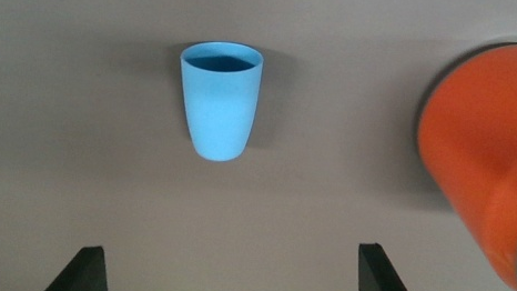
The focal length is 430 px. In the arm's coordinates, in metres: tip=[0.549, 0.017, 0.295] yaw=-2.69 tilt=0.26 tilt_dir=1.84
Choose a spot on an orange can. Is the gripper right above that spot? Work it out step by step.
Orange can: pixel (516, 120)
Spot straight below the gripper: (261, 49)
Offset right in the image ~ 0.200 m
Offset up in the image ~ -0.024 m
Image right, in the arm's axes = (cos(yaw), sin(yaw)) = (cos(-2.69), sin(-2.69)) = (-0.900, -0.436)
Image up, in the arm's axes = (-sin(yaw), cos(yaw)) = (0.436, -0.900)
Move = offset right * image right + offset up * image up = 0.200 * (-0.900, -0.436) + (-0.024) * (0.436, -0.900) = (-0.190, -0.066) m
Target = tip + move = (0.549, 0.017) + (-0.190, -0.066) = (0.359, -0.049) m
Distance to move = sqrt((-0.190)**2 + (-0.066)**2) = 0.201 m
Lined up (within 0.02 m)? 0.201 >= 0.02, so no
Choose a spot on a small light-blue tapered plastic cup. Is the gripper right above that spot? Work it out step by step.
Small light-blue tapered plastic cup: pixel (205, 90)
Spot straight below the gripper: (261, 49)
Offset right in the image ~ -0.050 m
Offset up in the image ~ -0.025 m
Image right, in the arm's axes = (cos(yaw), sin(yaw)) = (cos(-2.69), sin(-2.69)) = (-0.900, -0.436)
Image up, in the arm's axes = (-sin(yaw), cos(yaw)) = (0.436, -0.900)
Move = offset right * image right + offset up * image up = -0.050 * (-0.900, -0.436) + (-0.025) * (0.436, -0.900) = (0.034, 0.044) m
Target = tip + move = (0.549, 0.017) + (0.034, 0.044) = (0.583, 0.061) m
Distance to move = sqrt(0.034**2 + 0.044**2) = 0.056 m
Lined up (within 0.02 m)? 0.056 >= 0.02, so no
